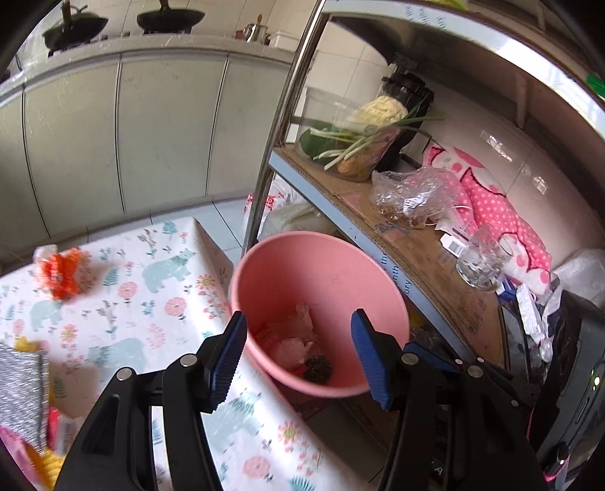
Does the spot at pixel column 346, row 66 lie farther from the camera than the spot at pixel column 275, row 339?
Yes

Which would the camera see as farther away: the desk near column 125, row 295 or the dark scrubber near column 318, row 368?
dark scrubber

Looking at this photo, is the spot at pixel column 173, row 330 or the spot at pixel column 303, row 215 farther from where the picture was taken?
spot at pixel column 303, row 215

